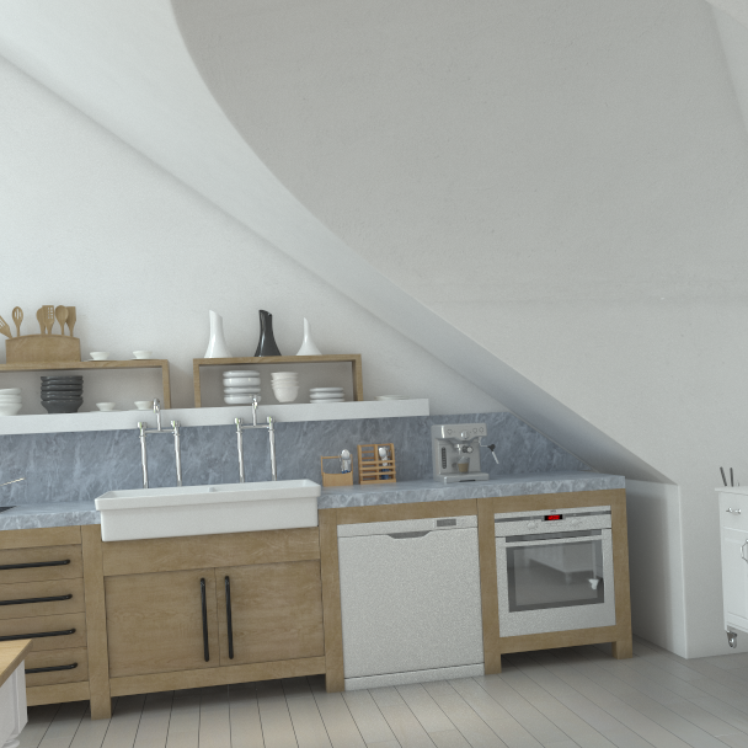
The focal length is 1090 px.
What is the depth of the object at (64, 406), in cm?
572.4
